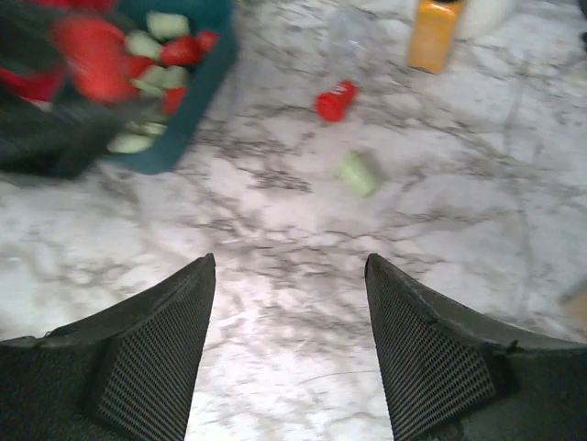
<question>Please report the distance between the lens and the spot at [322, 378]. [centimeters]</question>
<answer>33.1 centimeters</answer>
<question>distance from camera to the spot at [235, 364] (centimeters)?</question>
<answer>34.8 centimeters</answer>
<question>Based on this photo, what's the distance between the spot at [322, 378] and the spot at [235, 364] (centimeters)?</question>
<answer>8.5 centimeters</answer>
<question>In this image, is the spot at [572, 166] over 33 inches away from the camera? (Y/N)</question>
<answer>N</answer>
